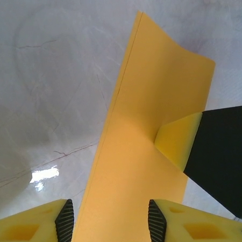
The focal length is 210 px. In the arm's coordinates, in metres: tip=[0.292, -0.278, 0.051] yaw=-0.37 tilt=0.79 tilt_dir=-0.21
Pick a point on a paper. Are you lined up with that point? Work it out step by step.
Paper: at (154, 107)
Going straight down, the gripper lands at: (67, 180)
Gap right in the picture ≈ 0.075 m
Gap up in the picture ≈ 0.028 m
Picture right, in the arm's axes = (cos(yaw), sin(yaw)) = (cos(-0.37), sin(-0.37)) = (0.932, -0.362)
Picture up, in the arm's axes = (-sin(yaw), cos(yaw)) = (0.362, 0.932)
Move = gap right * picture right + gap up * picture up = 0.075 * (0.932, -0.362) + 0.028 * (0.362, 0.932) = (0.080, -0.001) m
Target = tip + move = (0.292, -0.278) + (0.080, -0.001) = (0.372, -0.279) m
Length of the move = sqrt(0.080^2 + (-0.001)^2) = 0.080 m
Lined up (within 0.02 m)? 0.080 >= 0.02, so no
